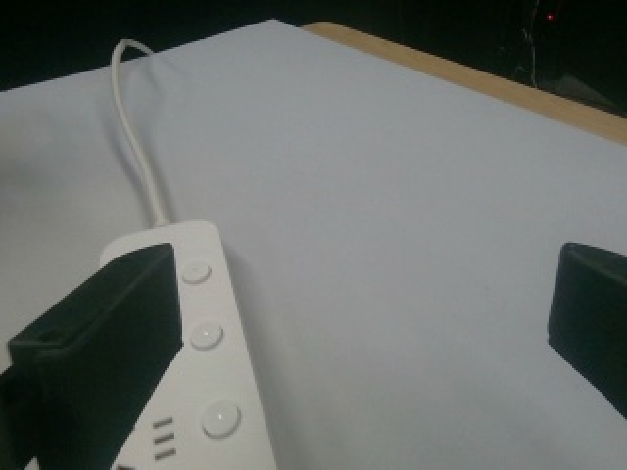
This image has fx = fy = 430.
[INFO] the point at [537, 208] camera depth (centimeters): 31.5
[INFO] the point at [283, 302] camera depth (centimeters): 25.4
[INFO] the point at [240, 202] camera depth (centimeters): 32.7
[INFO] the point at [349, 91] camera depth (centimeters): 47.4
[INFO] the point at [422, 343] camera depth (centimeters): 23.1
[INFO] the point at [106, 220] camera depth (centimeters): 31.4
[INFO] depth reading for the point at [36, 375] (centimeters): 5.6
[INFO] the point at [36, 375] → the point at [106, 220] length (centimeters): 28.5
